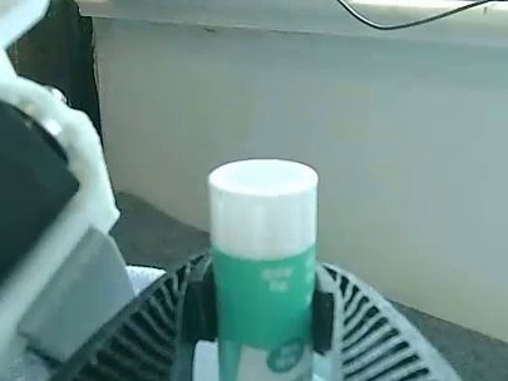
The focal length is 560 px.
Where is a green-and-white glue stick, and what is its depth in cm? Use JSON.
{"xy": [262, 198], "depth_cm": 10.6}
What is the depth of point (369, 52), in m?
0.478
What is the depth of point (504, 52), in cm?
40.9
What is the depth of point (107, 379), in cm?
8.7
